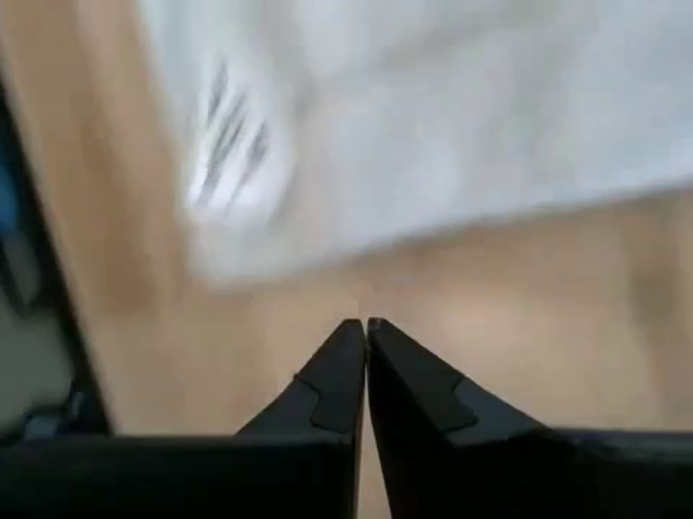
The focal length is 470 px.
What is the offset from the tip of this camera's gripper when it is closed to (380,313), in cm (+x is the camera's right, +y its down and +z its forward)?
(0.6, -0.1, 4.8)

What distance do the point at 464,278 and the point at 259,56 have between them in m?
0.097

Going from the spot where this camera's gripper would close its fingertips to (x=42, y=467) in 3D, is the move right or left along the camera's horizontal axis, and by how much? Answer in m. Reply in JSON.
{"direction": "left", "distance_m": 0.026}

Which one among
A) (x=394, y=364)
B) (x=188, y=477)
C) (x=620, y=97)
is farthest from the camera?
(x=620, y=97)

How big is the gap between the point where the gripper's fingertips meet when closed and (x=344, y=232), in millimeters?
53

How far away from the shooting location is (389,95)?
140 mm

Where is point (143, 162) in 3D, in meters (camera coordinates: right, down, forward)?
(-0.079, -0.038, 0.178)

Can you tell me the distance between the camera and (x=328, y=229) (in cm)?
15.6

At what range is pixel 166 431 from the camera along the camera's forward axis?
20.6cm

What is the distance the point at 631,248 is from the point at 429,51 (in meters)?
0.077

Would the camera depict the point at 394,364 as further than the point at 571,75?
No

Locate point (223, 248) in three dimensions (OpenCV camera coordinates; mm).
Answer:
(-47, -4, 173)

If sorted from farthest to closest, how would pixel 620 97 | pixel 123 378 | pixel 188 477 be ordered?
1. pixel 123 378
2. pixel 620 97
3. pixel 188 477

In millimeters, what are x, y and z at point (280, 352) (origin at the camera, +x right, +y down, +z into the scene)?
(-25, 35, 175)

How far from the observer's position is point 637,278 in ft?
0.420

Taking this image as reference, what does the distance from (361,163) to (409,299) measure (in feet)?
0.151

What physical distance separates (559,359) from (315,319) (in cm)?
7.9

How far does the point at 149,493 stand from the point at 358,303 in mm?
127

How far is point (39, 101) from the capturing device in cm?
19.0

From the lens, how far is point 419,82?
13.6cm

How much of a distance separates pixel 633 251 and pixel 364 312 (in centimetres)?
7.9

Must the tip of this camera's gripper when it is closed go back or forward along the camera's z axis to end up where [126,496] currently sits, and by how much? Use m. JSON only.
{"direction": "back", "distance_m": 0.077}

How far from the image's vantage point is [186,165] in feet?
0.560

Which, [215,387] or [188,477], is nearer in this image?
[188,477]

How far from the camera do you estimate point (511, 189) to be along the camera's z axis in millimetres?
134

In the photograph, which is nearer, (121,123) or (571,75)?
(571,75)

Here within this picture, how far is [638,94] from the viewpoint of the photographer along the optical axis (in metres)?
0.119
